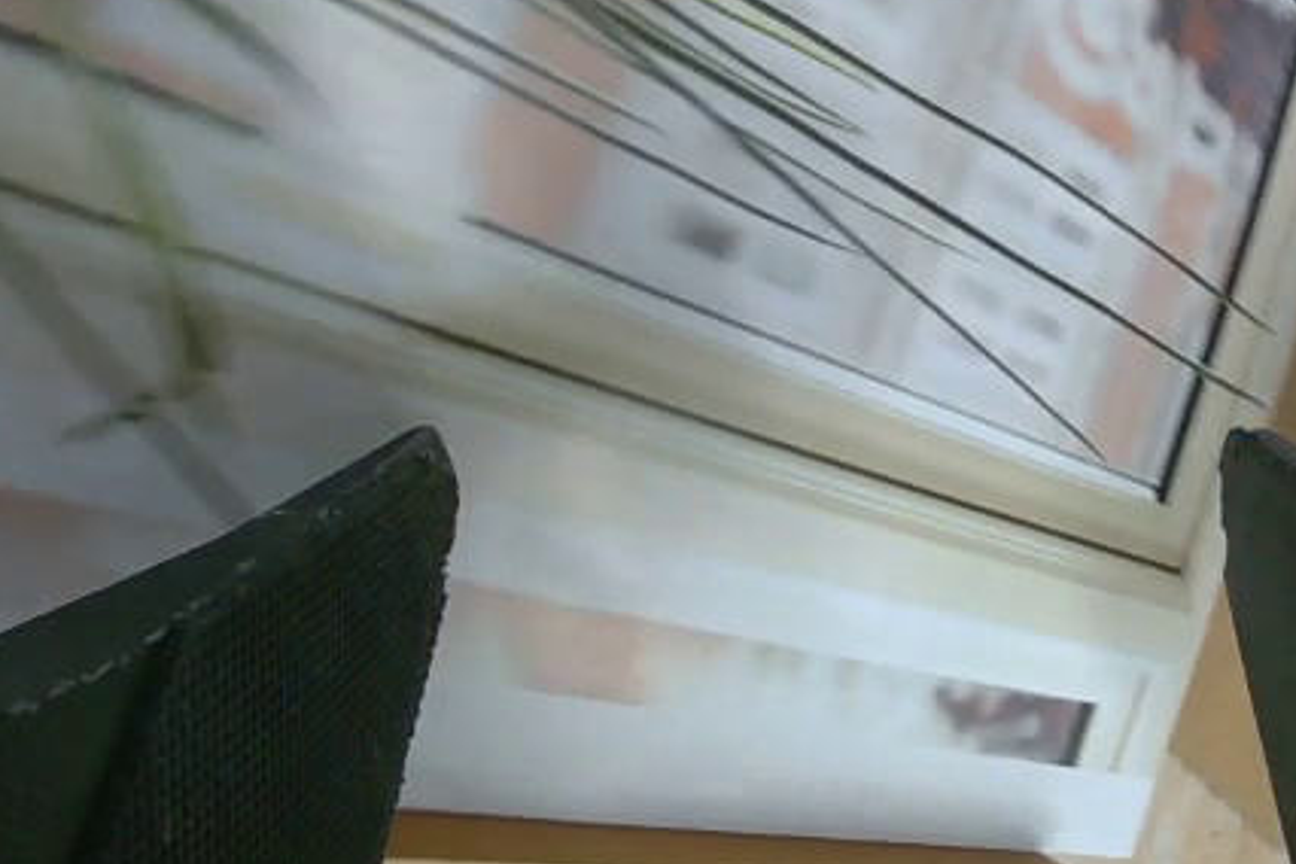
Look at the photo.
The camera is 14.8 cm above the table.
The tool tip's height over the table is 3.7 cm.
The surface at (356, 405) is 0.0 cm above the table.
